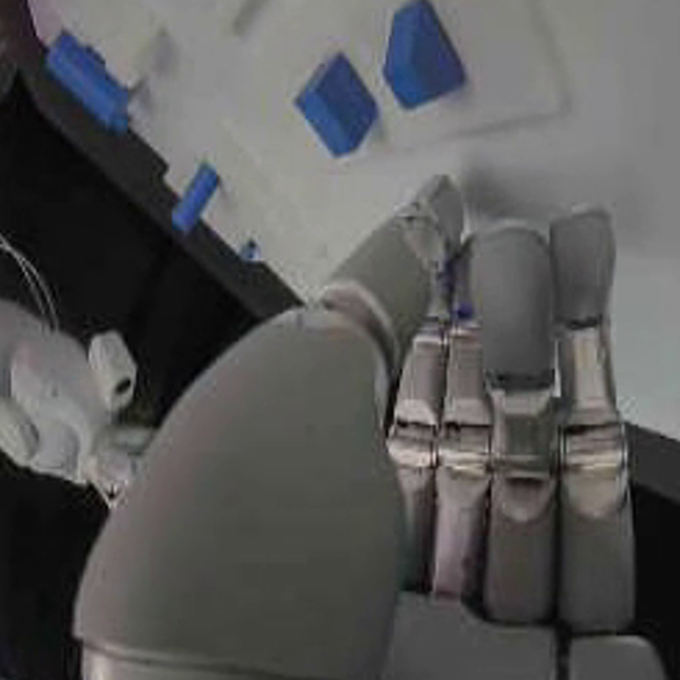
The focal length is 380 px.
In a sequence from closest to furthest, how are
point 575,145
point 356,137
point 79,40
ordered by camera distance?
point 575,145
point 356,137
point 79,40

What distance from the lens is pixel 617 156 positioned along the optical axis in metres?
0.078

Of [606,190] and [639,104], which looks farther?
[606,190]

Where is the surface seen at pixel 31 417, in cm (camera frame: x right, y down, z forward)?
(-25.5, 4.7, 24.8)

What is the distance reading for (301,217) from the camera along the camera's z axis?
0.757ft

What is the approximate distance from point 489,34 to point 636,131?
0.133 ft

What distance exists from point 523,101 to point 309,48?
0.070m

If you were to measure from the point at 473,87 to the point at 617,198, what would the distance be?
0.049m

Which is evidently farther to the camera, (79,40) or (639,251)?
(79,40)

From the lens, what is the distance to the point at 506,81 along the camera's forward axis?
3.13 inches

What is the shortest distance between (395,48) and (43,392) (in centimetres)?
32.0

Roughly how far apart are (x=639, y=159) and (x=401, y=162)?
0.083 metres

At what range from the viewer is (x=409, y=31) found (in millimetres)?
75

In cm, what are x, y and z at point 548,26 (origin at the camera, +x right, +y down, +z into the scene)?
(4.5, -5.7, 6.6)

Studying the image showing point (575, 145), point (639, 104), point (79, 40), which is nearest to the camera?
point (639, 104)

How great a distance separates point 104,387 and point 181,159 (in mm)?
171

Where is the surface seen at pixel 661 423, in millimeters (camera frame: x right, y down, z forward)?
(164, 31, 146)

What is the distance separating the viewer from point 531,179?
0.104 metres

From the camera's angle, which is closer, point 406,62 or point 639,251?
point 406,62

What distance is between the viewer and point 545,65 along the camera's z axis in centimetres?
7.0

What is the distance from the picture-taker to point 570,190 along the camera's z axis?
0.319 ft

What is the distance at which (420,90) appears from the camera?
0.254 feet

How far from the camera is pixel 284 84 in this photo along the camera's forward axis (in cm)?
13.5
